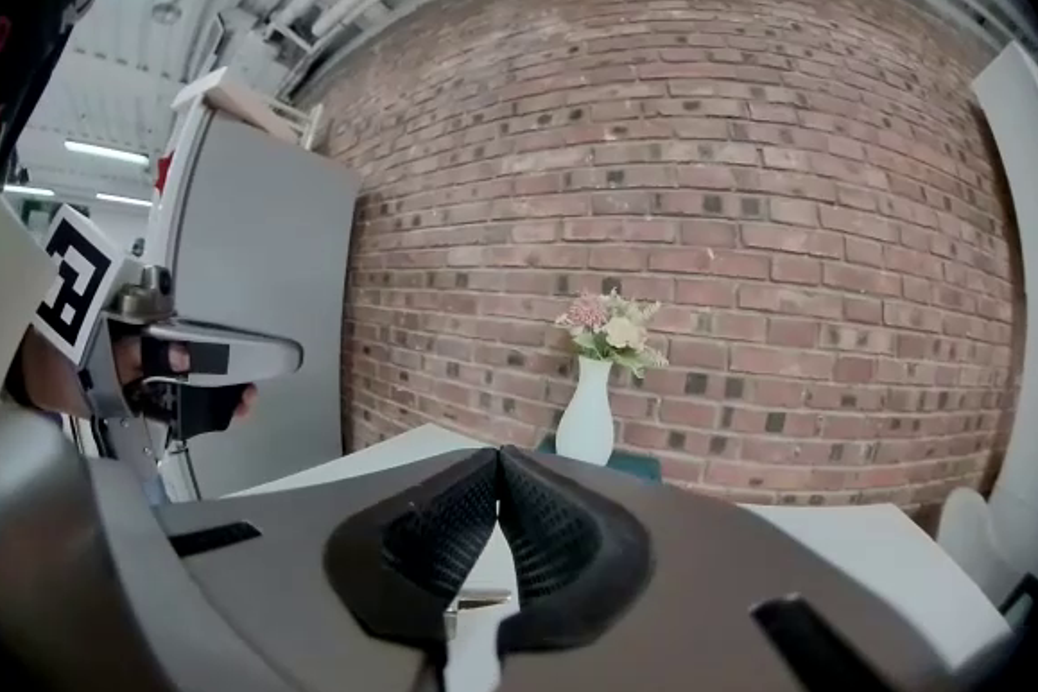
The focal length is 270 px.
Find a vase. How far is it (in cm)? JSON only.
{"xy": [587, 423], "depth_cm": 44.2}
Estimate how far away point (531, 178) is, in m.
0.63
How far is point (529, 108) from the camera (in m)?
0.64
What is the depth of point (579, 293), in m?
0.57
